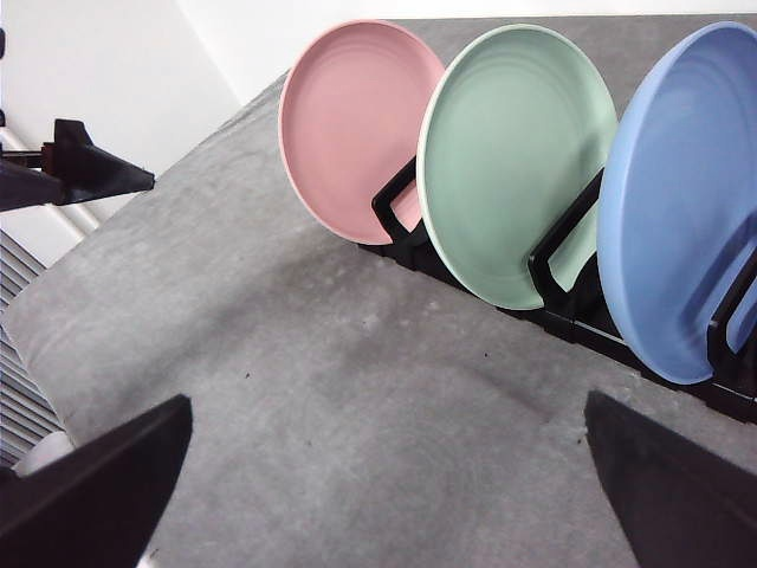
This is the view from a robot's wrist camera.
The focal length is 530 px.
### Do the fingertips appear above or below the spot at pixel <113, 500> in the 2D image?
Above

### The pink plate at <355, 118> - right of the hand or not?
Nope

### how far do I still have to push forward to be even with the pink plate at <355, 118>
42.9 centimetres

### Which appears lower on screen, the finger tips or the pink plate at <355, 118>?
The finger tips

